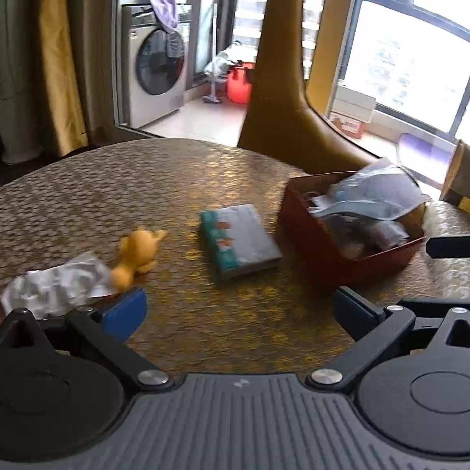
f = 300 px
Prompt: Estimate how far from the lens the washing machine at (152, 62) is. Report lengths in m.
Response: about 1.627 m

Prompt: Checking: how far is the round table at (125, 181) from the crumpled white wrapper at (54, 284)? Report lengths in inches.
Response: about 10.0 in

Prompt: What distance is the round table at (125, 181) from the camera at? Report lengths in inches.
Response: about 20.4 in

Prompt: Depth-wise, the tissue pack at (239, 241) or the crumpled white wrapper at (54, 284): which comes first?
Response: the crumpled white wrapper

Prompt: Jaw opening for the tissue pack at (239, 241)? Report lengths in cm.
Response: about 9.0 cm

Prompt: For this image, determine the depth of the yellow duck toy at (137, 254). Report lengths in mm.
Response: about 360 mm

